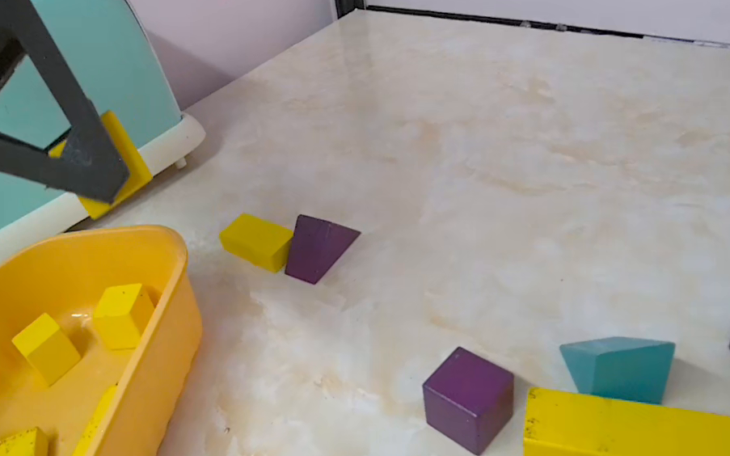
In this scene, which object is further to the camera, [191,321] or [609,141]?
[609,141]

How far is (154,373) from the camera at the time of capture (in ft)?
0.88

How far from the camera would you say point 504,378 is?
0.26 meters

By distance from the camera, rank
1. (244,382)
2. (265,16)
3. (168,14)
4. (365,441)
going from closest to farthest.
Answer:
1. (365,441)
2. (244,382)
3. (168,14)
4. (265,16)

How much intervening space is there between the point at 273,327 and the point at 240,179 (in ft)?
0.63

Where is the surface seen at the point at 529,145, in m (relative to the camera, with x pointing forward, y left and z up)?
(0.459, -0.116, 0.054)

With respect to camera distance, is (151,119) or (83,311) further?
(151,119)

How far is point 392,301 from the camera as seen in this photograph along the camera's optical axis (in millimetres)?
351

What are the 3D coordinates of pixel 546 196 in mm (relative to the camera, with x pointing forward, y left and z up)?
(407, -116, 17)

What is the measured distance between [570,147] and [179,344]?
1.022 feet

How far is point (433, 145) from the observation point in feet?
1.59

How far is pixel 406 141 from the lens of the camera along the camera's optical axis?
0.50m

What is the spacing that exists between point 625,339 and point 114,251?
0.30 m

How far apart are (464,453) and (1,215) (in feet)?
1.38

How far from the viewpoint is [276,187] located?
1.578 ft

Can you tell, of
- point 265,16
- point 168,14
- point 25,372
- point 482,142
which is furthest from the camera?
point 265,16

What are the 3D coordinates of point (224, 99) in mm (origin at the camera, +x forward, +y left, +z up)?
(653, 172, 143)

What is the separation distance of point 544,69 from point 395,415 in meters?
0.37

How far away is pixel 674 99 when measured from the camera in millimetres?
470

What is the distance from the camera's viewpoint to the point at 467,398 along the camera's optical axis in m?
0.25

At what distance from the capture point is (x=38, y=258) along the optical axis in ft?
1.17

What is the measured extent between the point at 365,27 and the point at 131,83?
0.34 metres

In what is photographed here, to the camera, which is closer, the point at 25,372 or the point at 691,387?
the point at 691,387
